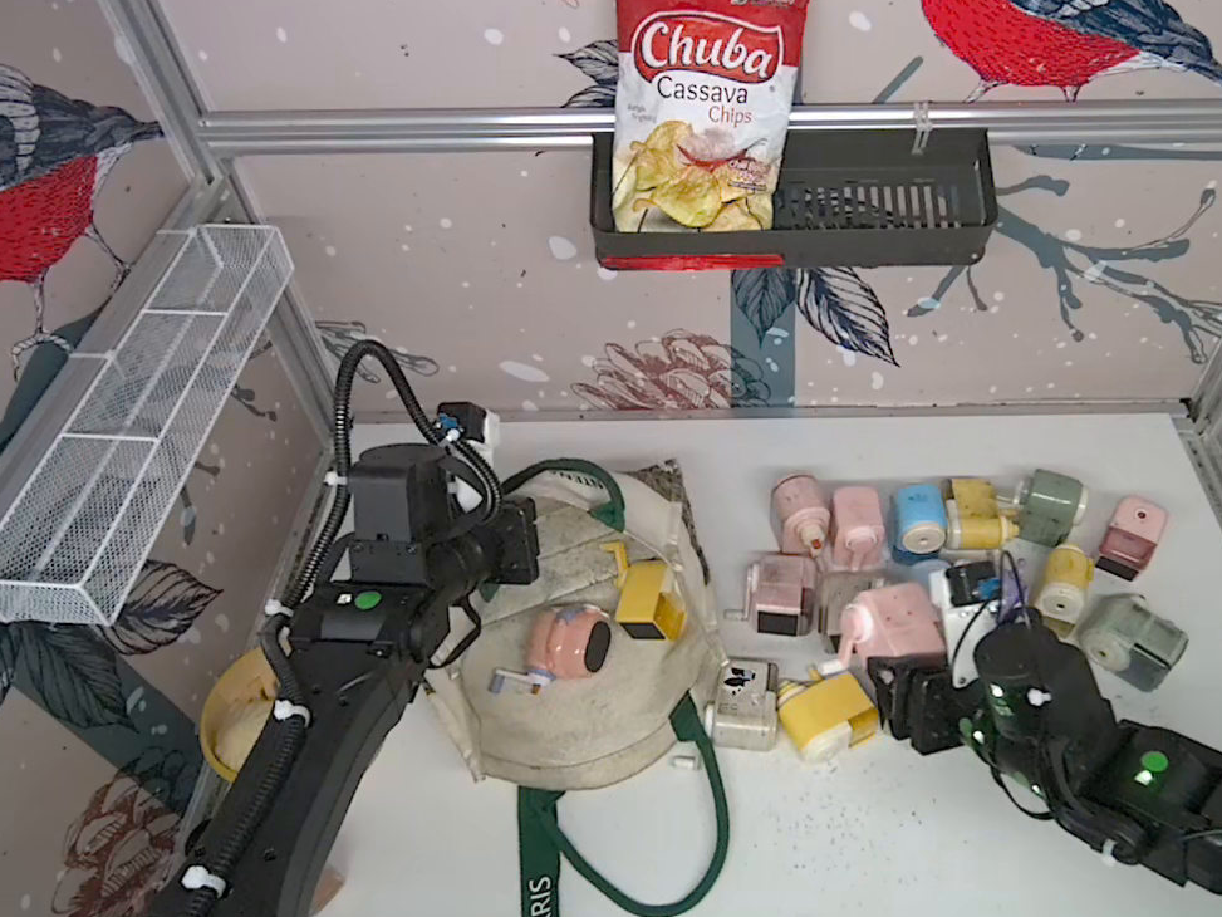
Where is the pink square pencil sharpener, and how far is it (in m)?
(1133, 531), 1.024 m
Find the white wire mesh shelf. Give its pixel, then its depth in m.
(161, 376), 0.841 m
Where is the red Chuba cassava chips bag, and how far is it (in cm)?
(700, 147), 87.8 cm
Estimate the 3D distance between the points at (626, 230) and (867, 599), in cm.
43.2
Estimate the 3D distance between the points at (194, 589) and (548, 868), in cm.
48.5
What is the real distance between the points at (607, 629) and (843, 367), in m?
0.497
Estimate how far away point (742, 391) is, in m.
1.255
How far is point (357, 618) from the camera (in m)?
0.565
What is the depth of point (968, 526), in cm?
106.2
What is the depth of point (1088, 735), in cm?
59.0
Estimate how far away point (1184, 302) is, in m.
1.155
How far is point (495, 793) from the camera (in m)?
0.875
